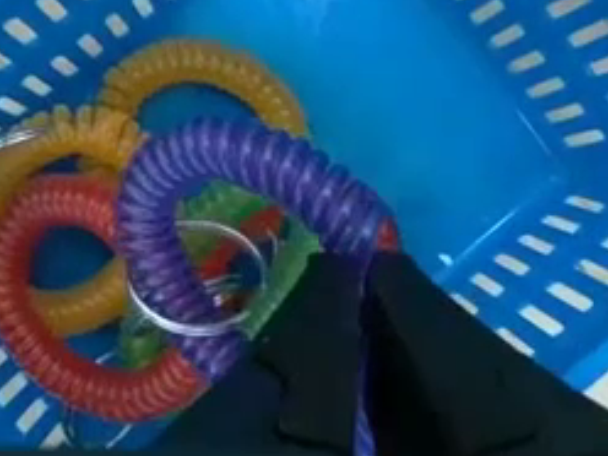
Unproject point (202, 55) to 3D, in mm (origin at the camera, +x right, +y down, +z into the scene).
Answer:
(-22, -38, 172)

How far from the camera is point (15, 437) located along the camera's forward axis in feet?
0.523

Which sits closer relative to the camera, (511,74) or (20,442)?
(20,442)

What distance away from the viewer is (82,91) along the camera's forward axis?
0.578 feet

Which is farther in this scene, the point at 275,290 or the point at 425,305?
the point at 275,290

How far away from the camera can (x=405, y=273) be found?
0.099 metres

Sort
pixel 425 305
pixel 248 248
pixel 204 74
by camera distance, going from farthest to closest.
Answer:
pixel 204 74, pixel 248 248, pixel 425 305

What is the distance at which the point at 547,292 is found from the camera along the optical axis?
159 millimetres

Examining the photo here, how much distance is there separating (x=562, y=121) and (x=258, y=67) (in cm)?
6.9

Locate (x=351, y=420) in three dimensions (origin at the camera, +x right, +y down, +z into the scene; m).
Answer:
(0.004, 0.015, 0.065)

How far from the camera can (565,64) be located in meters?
0.163

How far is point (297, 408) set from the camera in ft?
0.216

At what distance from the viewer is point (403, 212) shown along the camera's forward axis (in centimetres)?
18.8

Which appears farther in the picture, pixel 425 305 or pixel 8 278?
pixel 8 278

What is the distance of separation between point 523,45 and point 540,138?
1.05 inches

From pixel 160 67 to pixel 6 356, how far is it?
71 millimetres

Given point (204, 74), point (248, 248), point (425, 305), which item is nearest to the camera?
point (425, 305)

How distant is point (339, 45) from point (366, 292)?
10.2 centimetres

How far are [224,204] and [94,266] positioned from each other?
0.041 m

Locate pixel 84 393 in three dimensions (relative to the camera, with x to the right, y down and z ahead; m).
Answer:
(-0.042, 0.032, 0.156)

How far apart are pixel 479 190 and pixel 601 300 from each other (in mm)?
49

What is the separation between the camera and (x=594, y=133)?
0.565 ft

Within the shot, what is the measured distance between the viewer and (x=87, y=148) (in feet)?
0.531
